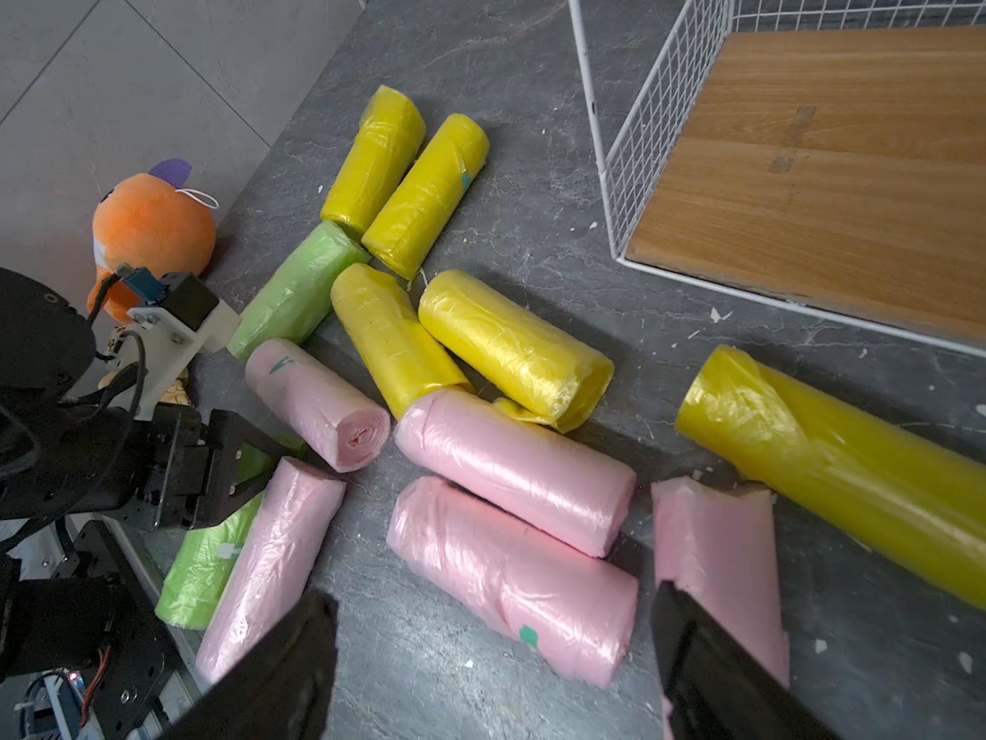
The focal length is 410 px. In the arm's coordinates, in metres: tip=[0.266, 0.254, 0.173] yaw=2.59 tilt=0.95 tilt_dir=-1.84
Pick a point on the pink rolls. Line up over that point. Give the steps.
Pink rolls: at (509, 576)
Where the gripper would land: (596, 591)
Gap right in the picture ~ -0.042 m
Gap up in the picture ~ 0.006 m
Picture right, in the arm's axes = (cos(yaw), sin(yaw)) = (cos(2.59), sin(2.59)) = (-0.852, 0.524)
Picture up, in the arm's axes = (-sin(yaw), cos(yaw)) = (-0.524, -0.852)
Move = gap right * picture right + gap up * picture up = -0.042 * (-0.852, 0.524) + 0.006 * (-0.524, -0.852) = (0.033, -0.027) m
New position = tip + move = (0.266, 0.254) + (0.033, -0.027) = (0.299, 0.227) m
Distance to move = sqrt(0.033**2 + (-0.027)**2) = 0.043 m
Lined up to begin with (within 0.02 m)? 0.043 >= 0.02, so no
